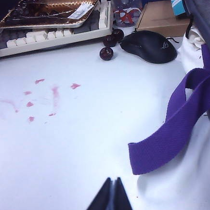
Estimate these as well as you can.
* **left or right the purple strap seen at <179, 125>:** Right
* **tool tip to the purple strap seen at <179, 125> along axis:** 111 millimetres
